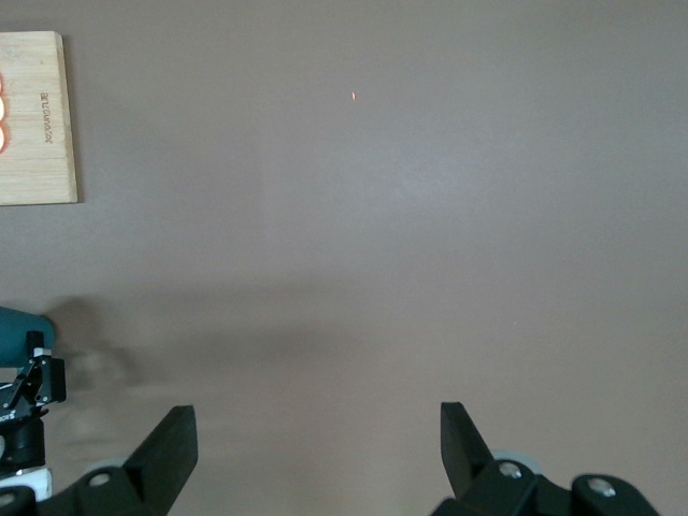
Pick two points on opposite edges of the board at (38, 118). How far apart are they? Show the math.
True span: about 23.8 cm
Edges: (38, 32), (38, 203)
Span in pixels = 203 - 32 = 171 px
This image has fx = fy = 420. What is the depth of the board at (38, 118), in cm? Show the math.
Depth = focal length * true span / span in pixels = 420 * 23.8 / 171 = 58.5 cm
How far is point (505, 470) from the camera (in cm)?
10.4
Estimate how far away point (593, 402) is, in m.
0.634
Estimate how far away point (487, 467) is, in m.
0.110
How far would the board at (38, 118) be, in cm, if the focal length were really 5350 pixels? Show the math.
Depth = focal length * true span / span in pixels = 5350 * 23.8 / 171 = 744.6 cm
